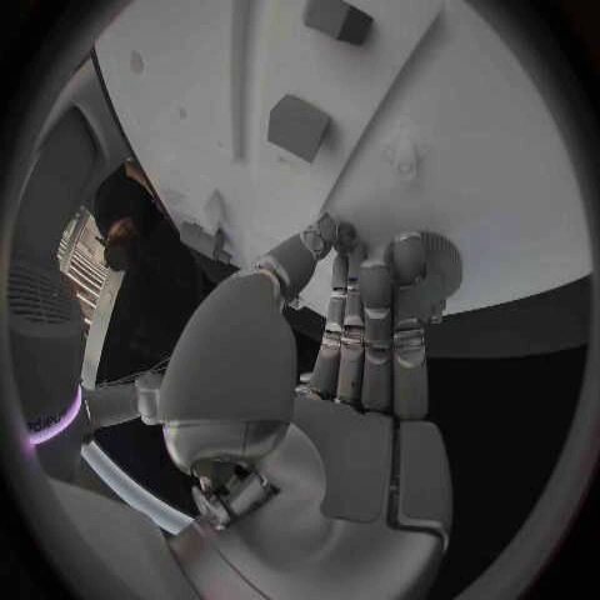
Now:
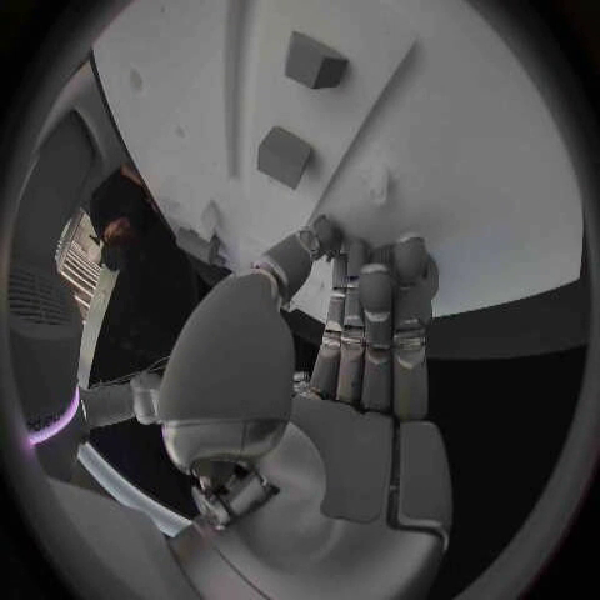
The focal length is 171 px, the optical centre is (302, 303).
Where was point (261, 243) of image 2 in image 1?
[268, 236]
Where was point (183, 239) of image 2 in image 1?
[186, 233]
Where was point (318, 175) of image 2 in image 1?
[336, 148]
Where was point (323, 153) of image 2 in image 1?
[342, 123]
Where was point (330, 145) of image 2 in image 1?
[350, 115]
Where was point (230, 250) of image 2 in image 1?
[235, 245]
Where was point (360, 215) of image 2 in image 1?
[380, 199]
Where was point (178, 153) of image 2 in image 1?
[180, 138]
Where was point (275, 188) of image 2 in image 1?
[286, 168]
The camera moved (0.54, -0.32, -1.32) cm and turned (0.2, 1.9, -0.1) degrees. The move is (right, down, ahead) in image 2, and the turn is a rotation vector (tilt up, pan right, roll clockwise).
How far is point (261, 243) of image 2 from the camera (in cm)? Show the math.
In image 1: (268, 236)
Lens distortion: too large to triangulate
Depth ≈ 18.0 cm
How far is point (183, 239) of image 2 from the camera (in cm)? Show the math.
In image 1: (186, 233)
Lens distortion: too large to triangulate
Depth ≈ 19.9 cm
